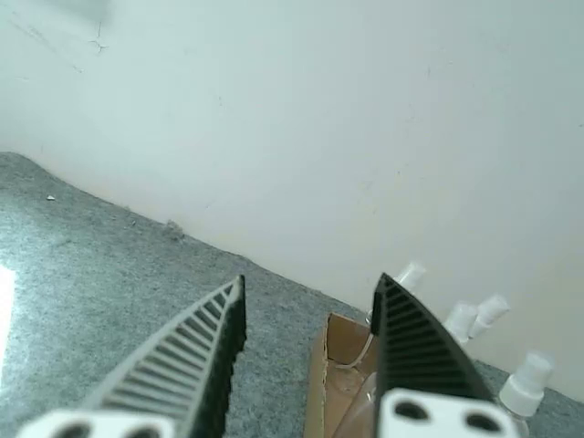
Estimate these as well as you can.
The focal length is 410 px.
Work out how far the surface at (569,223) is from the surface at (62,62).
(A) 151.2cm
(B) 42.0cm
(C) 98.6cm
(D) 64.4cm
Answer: (D) 64.4cm
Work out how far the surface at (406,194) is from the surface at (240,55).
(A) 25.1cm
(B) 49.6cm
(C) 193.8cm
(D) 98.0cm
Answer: (A) 25.1cm
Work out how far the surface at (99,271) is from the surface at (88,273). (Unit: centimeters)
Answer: 1.0cm.
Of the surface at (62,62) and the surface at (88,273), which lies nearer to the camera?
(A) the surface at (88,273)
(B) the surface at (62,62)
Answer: (A) the surface at (88,273)
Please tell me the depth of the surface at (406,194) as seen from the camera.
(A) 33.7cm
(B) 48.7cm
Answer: (B) 48.7cm
